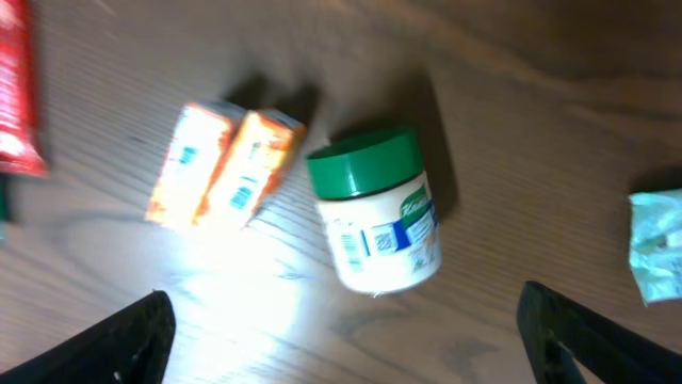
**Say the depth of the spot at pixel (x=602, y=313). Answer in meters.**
0.263 meters.

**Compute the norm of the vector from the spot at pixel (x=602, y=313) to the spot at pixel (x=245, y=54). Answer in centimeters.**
32.2 centimeters.

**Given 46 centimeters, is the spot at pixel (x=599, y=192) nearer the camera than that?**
Yes.

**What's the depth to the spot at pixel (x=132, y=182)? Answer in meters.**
0.249 meters.

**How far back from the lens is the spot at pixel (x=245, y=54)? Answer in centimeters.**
22.4 centimeters.

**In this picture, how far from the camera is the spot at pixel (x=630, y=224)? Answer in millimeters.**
244 millimeters.

